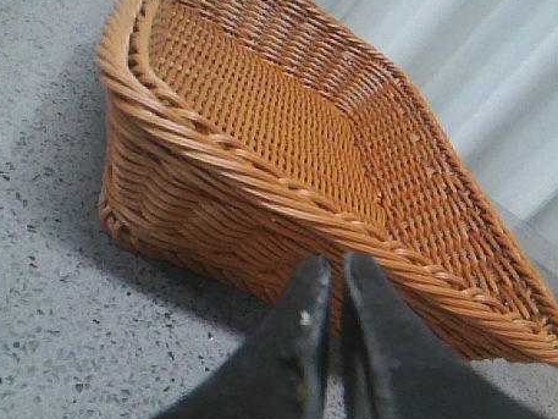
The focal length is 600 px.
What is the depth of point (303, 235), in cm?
20.7
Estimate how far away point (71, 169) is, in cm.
24.3
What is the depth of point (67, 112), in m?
0.268
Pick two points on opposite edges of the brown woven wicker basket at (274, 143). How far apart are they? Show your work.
Real size ≈ 21.6 cm
Opposite edges: (102, 41), (557, 364)
Apparent size = √((557 − 102)² + (364 − 41)²) = 558 px
